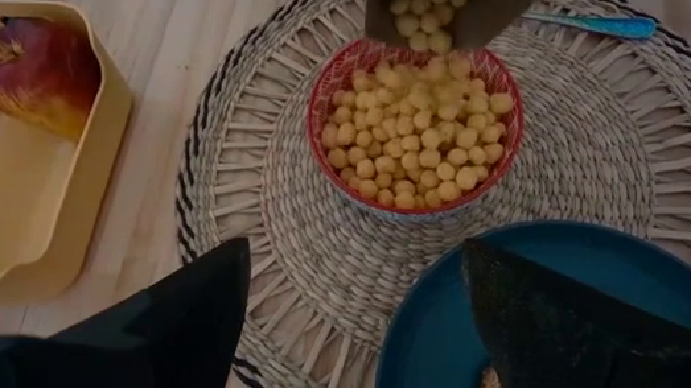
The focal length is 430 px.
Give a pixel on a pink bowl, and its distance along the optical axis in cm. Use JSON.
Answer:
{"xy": [415, 131], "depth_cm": 23.9}

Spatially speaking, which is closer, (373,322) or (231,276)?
(231,276)

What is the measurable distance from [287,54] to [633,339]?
31.5 centimetres

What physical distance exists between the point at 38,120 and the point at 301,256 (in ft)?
0.647

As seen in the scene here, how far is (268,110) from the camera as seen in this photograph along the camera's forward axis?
1.045 feet

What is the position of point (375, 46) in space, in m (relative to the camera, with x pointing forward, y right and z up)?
(0.263, 0.018, 0.091)

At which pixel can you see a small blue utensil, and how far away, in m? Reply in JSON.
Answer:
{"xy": [600, 27], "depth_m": 0.311}

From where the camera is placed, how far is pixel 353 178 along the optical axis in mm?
247

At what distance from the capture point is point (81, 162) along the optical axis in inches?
10.70

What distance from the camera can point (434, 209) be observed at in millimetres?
224

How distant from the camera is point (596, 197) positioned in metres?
0.278

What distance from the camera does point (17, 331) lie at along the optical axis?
28.2 centimetres

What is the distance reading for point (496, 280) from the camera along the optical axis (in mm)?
92

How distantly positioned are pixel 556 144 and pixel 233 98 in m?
0.234

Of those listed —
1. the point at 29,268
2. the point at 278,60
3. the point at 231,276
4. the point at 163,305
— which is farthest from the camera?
the point at 278,60

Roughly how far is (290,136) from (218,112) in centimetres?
6.0

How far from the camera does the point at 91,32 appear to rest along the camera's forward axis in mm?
264

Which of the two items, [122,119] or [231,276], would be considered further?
[122,119]

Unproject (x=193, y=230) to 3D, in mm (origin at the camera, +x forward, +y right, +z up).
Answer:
(291, -105, -25)
